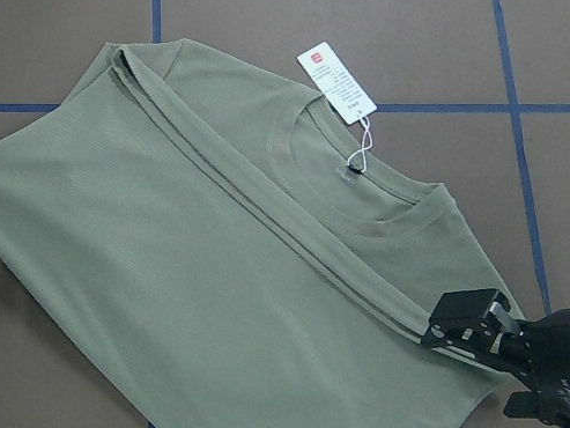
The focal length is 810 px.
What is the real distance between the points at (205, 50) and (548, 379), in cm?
53.1
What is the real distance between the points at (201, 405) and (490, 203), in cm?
37.7
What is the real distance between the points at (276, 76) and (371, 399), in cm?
36.3
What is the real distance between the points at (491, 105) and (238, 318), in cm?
37.8
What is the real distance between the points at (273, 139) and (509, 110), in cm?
26.7
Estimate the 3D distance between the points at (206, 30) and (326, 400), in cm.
43.7
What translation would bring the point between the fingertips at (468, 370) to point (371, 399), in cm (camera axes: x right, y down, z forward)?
-5.5, 4.9, 10.4
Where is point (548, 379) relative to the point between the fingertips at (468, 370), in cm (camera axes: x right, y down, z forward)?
0.4, -2.1, -13.3
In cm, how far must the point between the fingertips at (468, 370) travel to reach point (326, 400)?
14.5
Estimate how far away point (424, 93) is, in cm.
90.7
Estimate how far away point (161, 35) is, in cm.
93.2
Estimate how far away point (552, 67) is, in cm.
92.8
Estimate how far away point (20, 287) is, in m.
0.82
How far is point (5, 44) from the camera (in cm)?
92.9
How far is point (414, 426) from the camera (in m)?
0.76
